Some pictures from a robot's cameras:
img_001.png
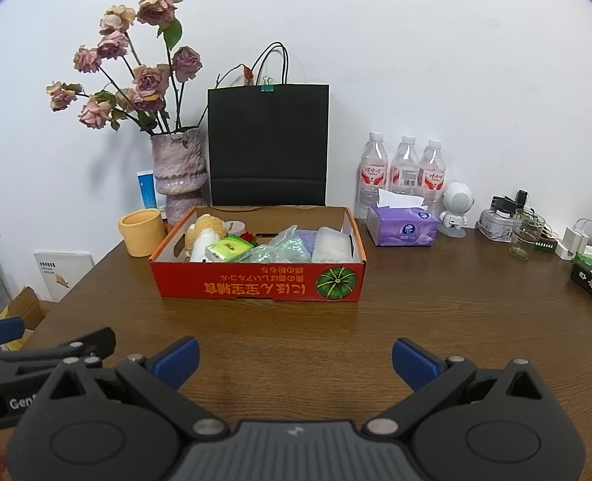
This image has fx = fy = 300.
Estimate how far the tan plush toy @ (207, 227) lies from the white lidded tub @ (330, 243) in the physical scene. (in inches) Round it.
8
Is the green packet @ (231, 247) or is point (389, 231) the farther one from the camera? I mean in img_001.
point (389, 231)
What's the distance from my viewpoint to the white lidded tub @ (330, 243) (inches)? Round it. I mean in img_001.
20
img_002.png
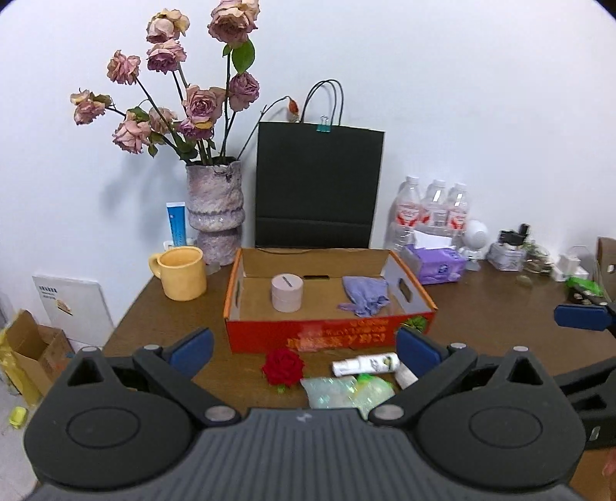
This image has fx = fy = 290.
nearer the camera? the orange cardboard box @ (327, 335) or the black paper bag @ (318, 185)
orange cardboard box
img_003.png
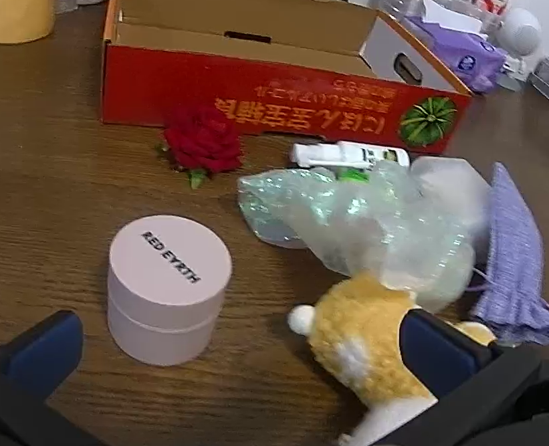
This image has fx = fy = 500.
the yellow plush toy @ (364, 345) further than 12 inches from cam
no
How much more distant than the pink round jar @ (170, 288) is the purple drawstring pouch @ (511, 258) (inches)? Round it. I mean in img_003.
4
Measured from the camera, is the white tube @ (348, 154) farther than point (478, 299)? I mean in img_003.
yes
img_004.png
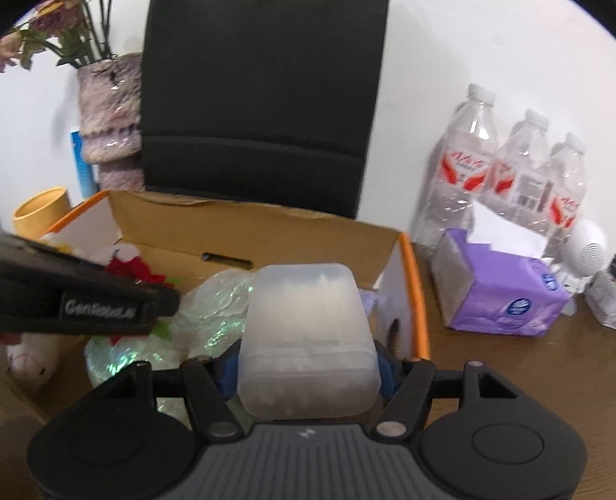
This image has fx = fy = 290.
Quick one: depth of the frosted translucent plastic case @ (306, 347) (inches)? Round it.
4
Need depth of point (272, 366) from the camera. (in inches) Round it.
4
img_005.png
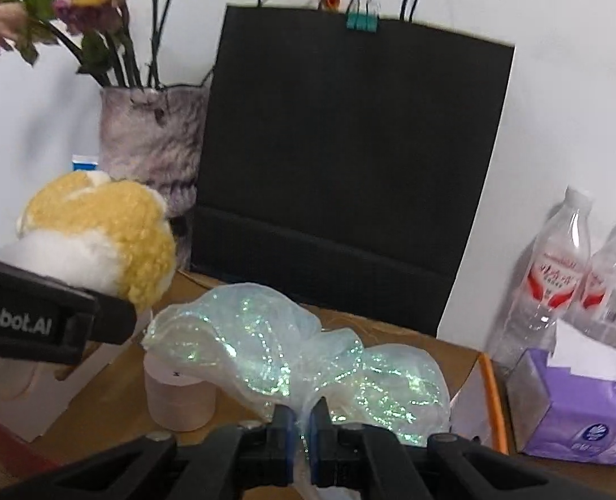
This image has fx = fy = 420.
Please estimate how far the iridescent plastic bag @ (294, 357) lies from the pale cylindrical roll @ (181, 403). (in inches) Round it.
7
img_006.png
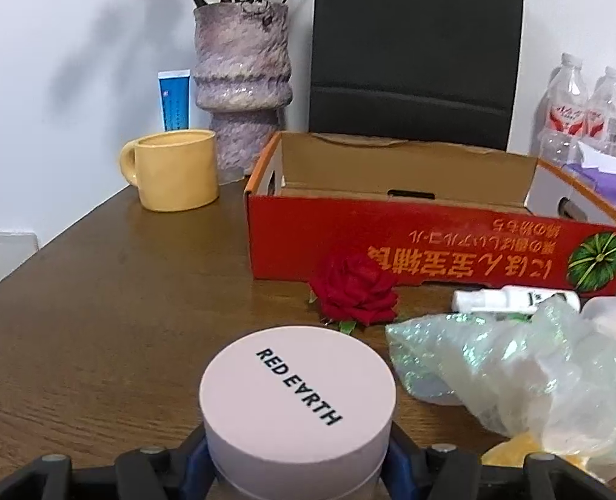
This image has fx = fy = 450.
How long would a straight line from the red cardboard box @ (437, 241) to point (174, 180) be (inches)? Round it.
11
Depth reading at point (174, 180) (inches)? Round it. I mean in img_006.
19
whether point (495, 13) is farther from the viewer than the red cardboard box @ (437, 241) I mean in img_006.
yes
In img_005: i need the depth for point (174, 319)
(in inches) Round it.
6
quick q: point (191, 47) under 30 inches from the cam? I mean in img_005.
yes
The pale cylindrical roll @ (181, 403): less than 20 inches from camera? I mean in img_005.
yes
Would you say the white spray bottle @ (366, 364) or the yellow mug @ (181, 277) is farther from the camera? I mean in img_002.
yellow mug
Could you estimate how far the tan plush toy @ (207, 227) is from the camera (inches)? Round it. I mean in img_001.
19
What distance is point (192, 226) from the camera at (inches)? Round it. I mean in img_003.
9
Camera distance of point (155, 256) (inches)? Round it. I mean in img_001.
17
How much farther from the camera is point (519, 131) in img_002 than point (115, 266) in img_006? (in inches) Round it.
9
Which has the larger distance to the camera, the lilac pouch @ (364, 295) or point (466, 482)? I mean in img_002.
lilac pouch @ (364, 295)
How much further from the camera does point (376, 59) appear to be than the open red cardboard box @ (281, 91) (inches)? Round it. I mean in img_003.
8
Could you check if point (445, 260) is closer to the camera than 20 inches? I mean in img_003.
yes
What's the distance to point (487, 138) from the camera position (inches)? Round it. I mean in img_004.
9
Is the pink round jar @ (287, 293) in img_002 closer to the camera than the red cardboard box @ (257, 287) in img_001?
no
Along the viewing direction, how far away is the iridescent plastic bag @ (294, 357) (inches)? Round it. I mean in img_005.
5
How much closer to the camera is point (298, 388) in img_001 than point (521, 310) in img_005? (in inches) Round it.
4
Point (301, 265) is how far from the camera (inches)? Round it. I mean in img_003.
12
